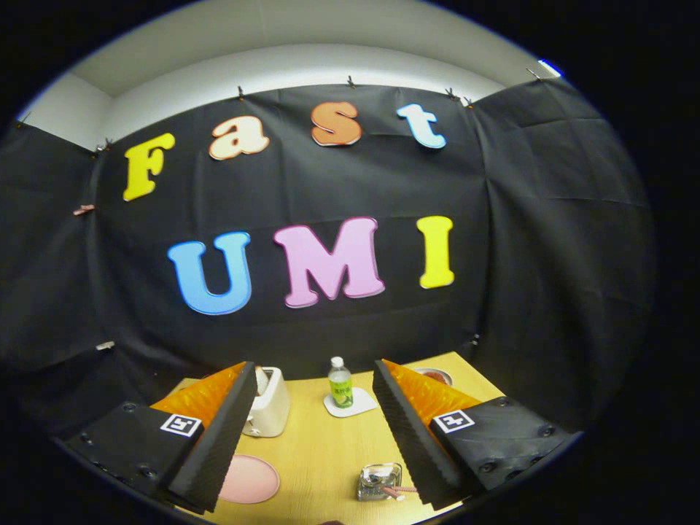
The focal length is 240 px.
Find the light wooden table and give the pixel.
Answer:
(317, 452)

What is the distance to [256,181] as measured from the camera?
787 millimetres

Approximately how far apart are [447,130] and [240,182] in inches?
36.81

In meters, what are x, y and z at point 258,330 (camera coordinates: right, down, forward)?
(-0.340, 0.296, 0.821)

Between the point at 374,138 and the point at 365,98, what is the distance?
0.880 feet

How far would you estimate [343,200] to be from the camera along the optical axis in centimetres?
83.9

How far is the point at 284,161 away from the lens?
2.609ft

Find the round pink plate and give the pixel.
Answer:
[249, 479]

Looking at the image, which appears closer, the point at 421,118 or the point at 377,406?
the point at 377,406

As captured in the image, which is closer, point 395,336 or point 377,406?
point 377,406

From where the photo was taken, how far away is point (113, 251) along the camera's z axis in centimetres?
69.3

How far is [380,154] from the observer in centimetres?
84.6

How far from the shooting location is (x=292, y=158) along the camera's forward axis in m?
0.798

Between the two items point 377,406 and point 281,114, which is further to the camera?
point 281,114

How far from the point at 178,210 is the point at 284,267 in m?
0.515

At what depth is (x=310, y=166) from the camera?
0.812 meters

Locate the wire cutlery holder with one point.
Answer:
(379, 481)

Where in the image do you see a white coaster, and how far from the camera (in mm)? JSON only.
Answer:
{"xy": [362, 403], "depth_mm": 607}

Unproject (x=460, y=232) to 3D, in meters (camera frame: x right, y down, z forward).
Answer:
(0.460, -0.141, 0.911)

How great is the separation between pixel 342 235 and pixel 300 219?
0.537 feet

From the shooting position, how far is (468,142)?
2.935ft
